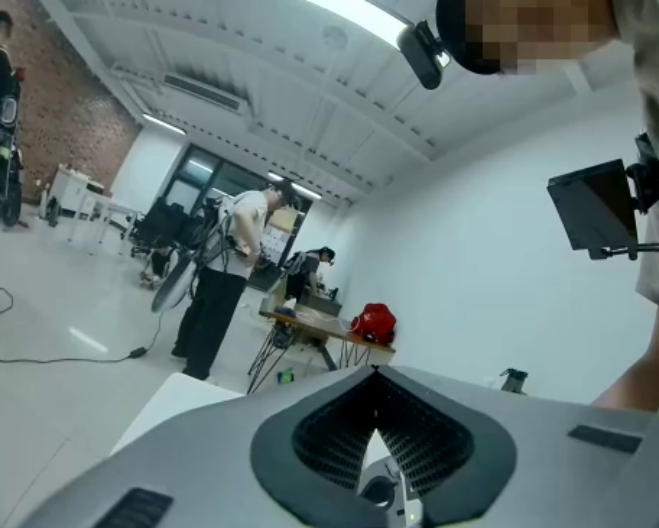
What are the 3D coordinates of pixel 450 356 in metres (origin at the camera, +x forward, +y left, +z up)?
(1.094, -0.685, -0.553)

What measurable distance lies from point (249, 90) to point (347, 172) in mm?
2090

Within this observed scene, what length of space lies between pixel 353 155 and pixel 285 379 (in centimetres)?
316.6

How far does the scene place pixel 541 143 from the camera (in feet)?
2.932

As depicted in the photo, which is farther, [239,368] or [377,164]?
[377,164]

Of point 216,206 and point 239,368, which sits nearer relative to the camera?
point 216,206

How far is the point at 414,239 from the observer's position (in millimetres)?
1972

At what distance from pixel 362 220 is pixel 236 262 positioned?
2.810 meters

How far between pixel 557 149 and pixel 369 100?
6.121 feet

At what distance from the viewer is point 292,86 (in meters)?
2.240

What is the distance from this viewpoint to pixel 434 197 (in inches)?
75.25

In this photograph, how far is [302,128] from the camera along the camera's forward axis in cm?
307.2

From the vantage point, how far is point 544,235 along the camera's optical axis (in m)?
0.778

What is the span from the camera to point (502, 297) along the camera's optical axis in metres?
0.918

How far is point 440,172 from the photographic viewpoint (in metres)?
1.980

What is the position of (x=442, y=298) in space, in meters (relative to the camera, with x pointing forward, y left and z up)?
(1.337, -0.759, -0.242)

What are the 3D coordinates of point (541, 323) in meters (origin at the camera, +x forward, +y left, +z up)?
(0.673, -0.918, -0.276)

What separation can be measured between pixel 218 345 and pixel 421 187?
244.3 cm

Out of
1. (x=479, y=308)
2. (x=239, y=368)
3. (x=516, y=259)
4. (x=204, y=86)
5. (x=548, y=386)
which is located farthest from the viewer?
(x=204, y=86)

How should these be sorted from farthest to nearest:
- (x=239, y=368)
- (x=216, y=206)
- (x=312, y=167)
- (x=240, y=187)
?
(x=240, y=187) → (x=312, y=167) → (x=239, y=368) → (x=216, y=206)

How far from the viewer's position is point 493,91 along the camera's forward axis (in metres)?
1.159

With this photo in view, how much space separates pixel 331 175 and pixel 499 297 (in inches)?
137.48

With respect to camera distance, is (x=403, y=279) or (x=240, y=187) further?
(x=240, y=187)
